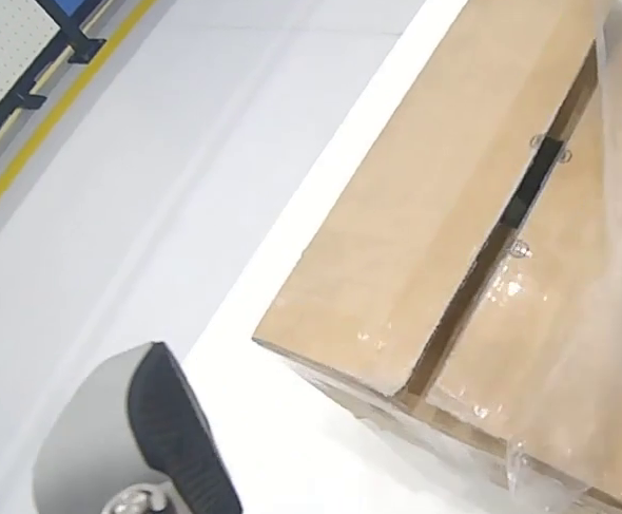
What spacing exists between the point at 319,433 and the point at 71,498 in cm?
35.5

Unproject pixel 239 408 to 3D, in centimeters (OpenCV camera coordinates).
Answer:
(-6.6, 13.8, 46.7)

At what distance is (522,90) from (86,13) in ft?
7.899

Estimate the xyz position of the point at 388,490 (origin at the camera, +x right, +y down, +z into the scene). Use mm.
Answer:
(58, 181, 369)

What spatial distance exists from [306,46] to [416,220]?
1682 mm

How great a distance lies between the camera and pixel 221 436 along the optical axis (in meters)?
0.460

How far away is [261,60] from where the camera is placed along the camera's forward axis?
1876 mm

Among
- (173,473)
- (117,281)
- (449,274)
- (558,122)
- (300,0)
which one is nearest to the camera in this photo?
(173,473)

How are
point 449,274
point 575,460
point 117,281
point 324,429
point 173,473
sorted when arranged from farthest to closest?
point 117,281 → point 324,429 → point 449,274 → point 575,460 → point 173,473

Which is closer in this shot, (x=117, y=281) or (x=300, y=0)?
(x=117, y=281)

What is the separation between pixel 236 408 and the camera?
468 millimetres

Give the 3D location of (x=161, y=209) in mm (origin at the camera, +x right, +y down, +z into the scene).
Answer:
(-439, -135, 1682)

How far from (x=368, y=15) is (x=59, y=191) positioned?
1187 mm

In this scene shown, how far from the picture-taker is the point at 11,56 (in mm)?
2160

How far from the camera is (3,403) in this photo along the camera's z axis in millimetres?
1514

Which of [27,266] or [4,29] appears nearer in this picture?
[27,266]

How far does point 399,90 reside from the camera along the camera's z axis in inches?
23.39

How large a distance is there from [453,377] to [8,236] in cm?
202.7

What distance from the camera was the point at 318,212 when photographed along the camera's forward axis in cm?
54.8

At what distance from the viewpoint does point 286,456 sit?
422mm

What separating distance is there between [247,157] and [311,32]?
526 mm

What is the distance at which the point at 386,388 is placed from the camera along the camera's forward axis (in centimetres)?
21.1
